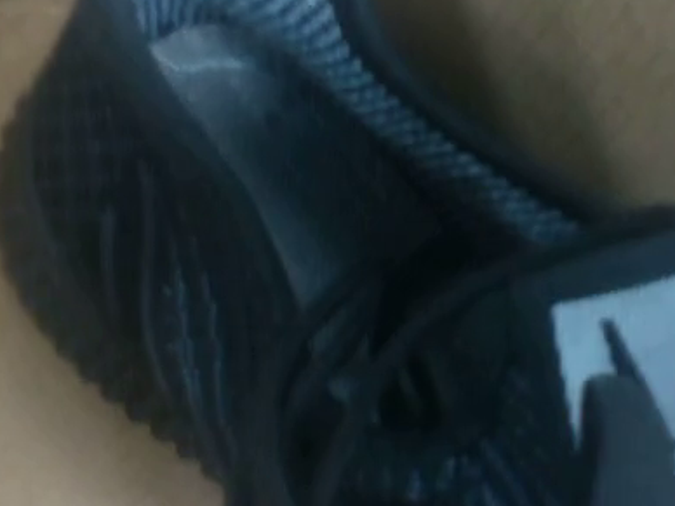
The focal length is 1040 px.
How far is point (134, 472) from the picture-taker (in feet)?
0.73

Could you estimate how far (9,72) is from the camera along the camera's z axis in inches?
9.74

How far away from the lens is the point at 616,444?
0.312 feet

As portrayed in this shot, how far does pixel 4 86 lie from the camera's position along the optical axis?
24.6 centimetres

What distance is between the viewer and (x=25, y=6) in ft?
0.83

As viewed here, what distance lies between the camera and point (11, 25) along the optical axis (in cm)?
25.2
